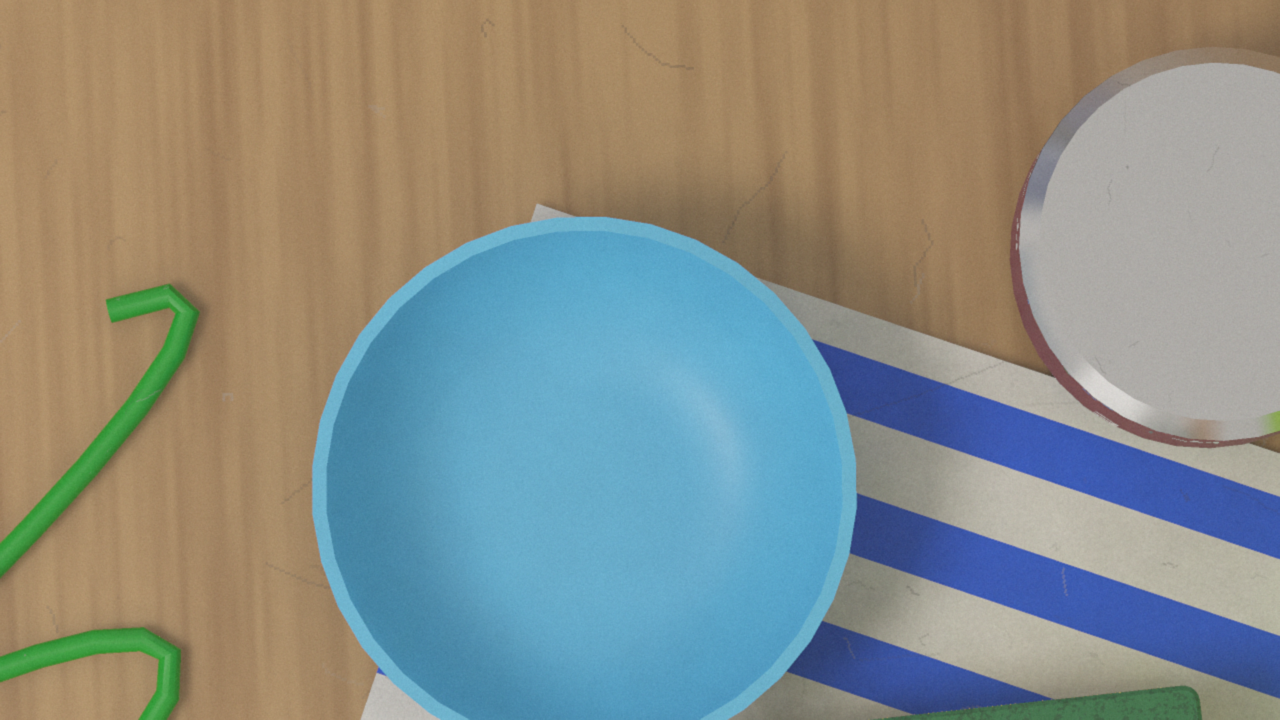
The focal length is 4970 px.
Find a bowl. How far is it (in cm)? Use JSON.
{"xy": [584, 480], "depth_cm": 108.9}
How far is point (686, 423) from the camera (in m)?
1.090
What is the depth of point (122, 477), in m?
1.095
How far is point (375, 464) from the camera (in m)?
1.078
